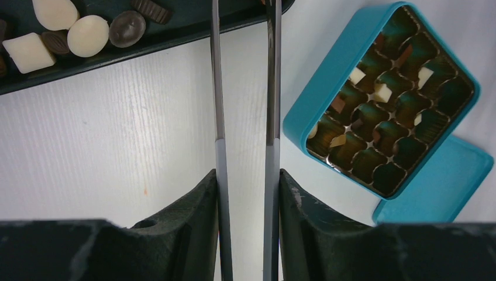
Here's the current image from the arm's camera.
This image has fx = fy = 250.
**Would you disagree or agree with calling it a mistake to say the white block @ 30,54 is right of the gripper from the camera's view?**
agree

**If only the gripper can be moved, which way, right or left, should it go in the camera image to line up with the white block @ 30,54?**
left

